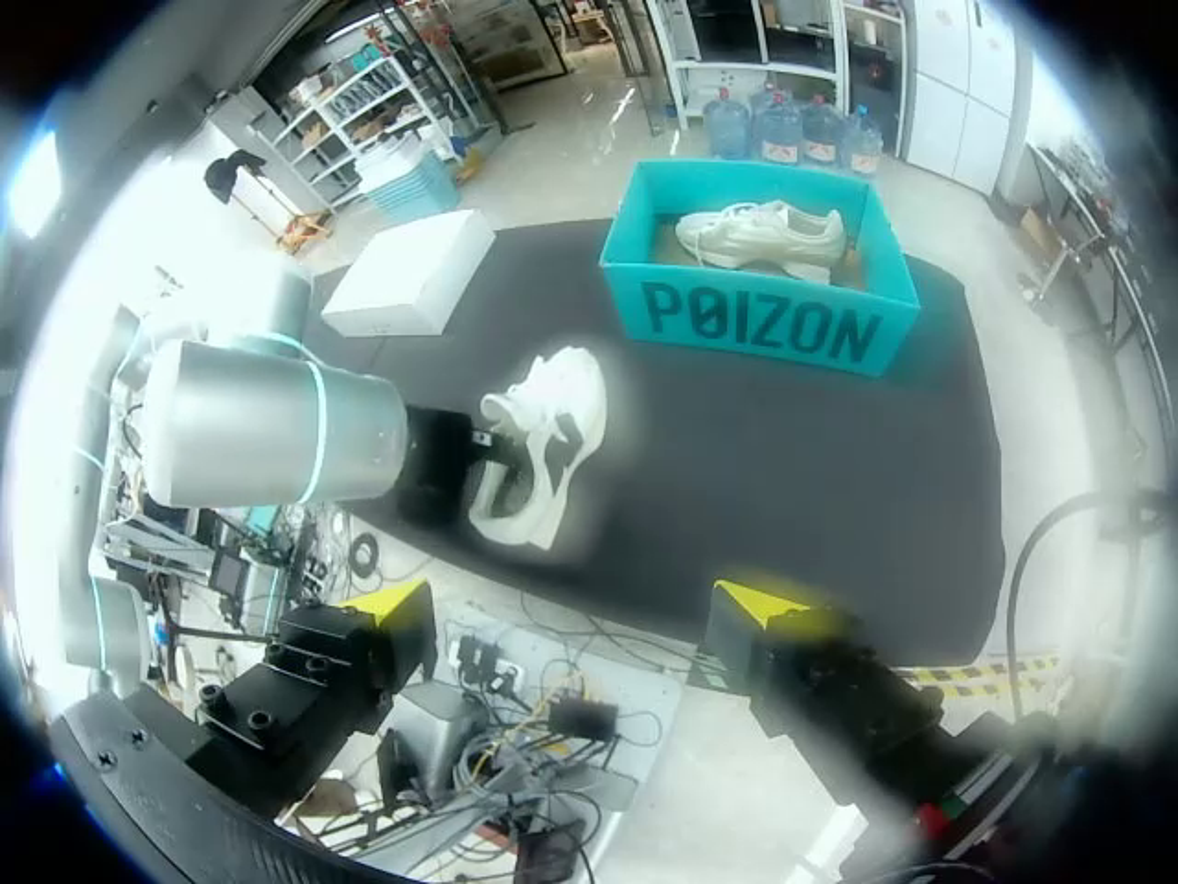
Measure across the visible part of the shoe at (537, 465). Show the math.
Actual size ≈ 24.7 cm
Endpoints: (530, 542), (549, 359)
Size in pixels = √((549 − 530)² + (542 − 359)²) = 184 px
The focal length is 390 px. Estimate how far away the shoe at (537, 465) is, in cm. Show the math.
Depth = focal length × actual size ÷ size in pixels = 390 × 24.7 ÷ 184 = 52.4 cm
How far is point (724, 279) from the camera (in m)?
0.394
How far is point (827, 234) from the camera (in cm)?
42.1
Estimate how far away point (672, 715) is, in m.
0.891
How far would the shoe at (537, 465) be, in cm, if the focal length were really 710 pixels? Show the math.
Depth = focal length × actual size ÷ size in pixels = 710 × 24.7 ÷ 184 = 95.3 cm
